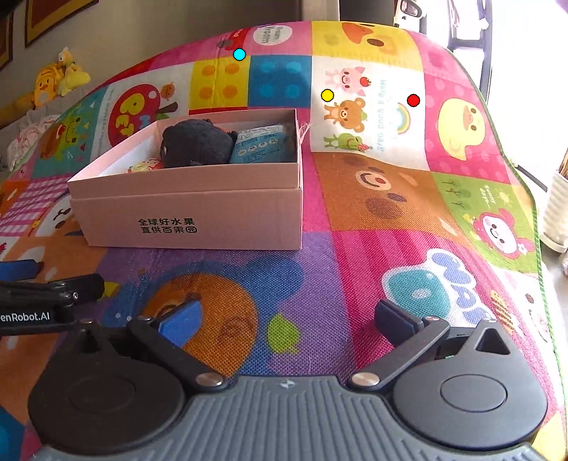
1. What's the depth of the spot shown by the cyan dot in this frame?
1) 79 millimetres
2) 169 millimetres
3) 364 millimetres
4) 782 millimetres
3) 364 millimetres
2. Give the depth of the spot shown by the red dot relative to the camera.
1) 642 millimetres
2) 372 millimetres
2) 372 millimetres
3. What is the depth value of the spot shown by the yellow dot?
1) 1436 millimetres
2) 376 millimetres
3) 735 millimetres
2) 376 millimetres
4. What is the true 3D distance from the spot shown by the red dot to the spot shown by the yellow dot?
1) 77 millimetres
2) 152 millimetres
2) 152 millimetres
